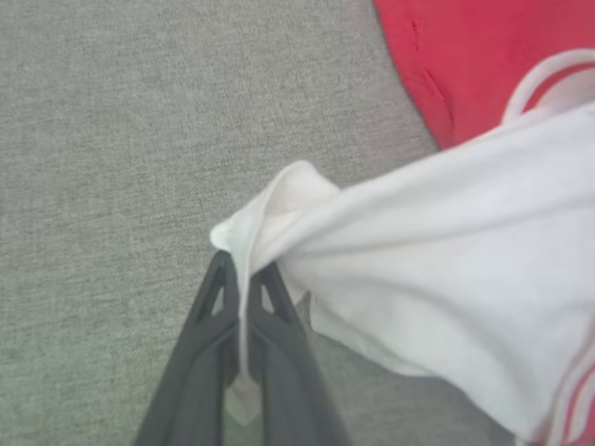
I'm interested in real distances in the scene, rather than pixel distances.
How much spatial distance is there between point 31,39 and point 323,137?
14.0cm

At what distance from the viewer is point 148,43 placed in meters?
0.176

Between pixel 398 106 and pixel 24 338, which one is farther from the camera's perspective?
pixel 398 106

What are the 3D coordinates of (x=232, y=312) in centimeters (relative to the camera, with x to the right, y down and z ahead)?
(-1.2, 1.7, 7.9)

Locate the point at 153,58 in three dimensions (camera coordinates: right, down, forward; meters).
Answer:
(-0.061, -0.070, 0.172)

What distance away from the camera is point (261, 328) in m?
0.077

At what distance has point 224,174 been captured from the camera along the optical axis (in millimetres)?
146

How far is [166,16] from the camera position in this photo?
7.30 inches

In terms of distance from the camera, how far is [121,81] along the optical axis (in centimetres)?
16.4

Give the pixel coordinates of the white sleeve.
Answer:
(466, 277)

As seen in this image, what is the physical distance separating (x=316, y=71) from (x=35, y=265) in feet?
0.417

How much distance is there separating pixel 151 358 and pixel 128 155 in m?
0.073

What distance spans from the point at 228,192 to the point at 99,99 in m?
0.069

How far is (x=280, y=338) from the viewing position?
7.4 centimetres

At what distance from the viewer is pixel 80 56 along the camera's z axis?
17.1 centimetres

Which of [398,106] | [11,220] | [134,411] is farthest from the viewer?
[398,106]

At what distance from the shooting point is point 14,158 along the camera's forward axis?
144mm

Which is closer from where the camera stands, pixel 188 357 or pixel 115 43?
pixel 188 357
